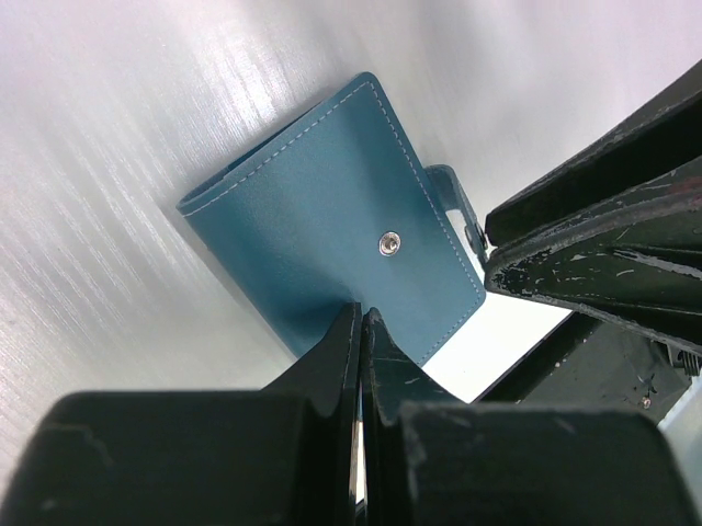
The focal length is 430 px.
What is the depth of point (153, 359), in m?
0.135
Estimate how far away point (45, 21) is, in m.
0.106
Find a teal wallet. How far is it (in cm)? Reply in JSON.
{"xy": [325, 219], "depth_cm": 13.7}
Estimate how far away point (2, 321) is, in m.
0.115
